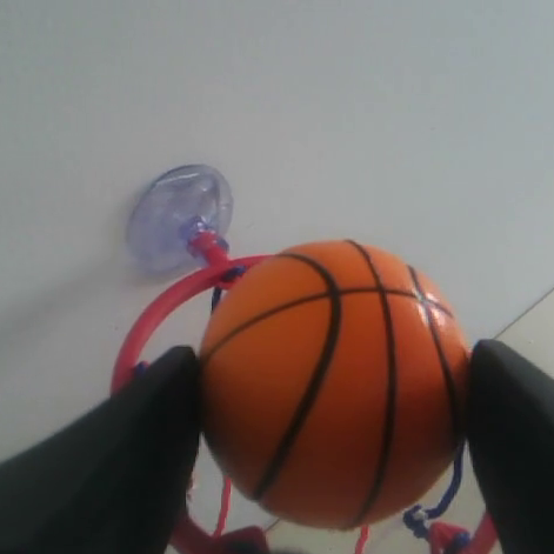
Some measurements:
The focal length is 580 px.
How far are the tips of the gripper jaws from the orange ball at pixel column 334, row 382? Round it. ~2 cm
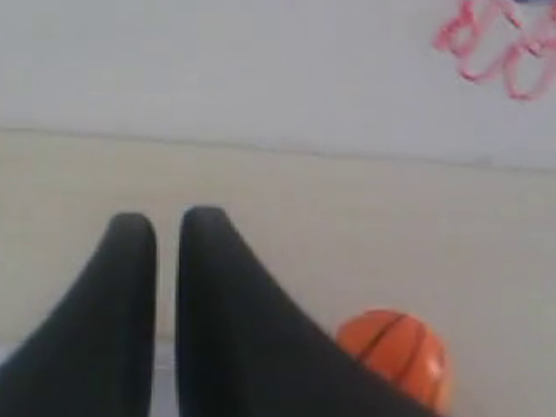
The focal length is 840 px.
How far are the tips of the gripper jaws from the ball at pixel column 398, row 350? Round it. ~32 cm
